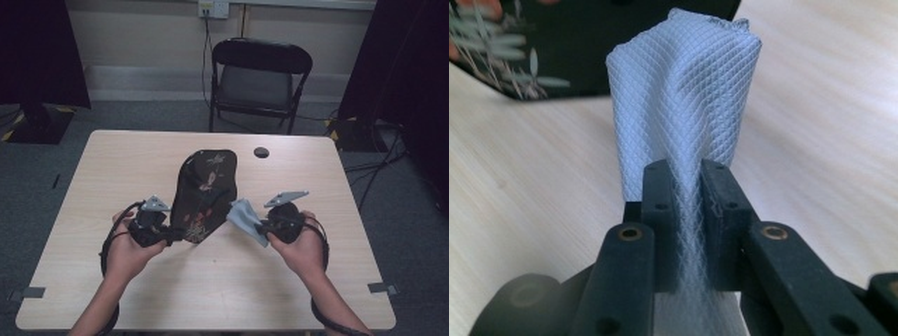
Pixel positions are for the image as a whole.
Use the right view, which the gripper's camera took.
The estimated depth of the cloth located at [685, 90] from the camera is 103 millimetres.
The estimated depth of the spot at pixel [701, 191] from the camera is 94 millimetres.
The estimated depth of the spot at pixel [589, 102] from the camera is 207 millimetres.
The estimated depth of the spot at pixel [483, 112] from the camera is 202 millimetres.
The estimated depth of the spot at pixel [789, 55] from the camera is 227 millimetres.
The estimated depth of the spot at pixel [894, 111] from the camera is 211 millimetres.
